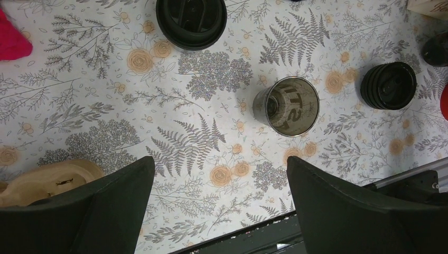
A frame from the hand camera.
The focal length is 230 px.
Q1. What lateral offset separates the cup located at <287, 101> from the gripper's fingertips, in centimetres? No need to be exact. Format: JSON Count left as positive.
A1. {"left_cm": -11}

Q2. What forward distance along the gripper's pointing direction separates the fingertips from the cup located at <287, 101>, in centimetres? No need to be exact. Format: JSON
A2. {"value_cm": 22}

